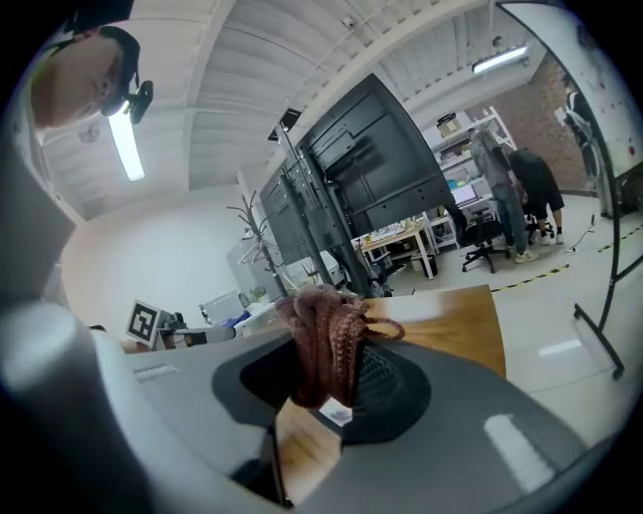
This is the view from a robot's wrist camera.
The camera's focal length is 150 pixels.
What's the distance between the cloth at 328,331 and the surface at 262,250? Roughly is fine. ~1.2 metres
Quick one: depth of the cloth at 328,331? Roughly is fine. ~0.1 metres
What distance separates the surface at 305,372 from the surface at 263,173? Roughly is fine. ~3.2 metres
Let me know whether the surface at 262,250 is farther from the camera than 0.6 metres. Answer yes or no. yes
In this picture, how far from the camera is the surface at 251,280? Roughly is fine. ~1.7 metres
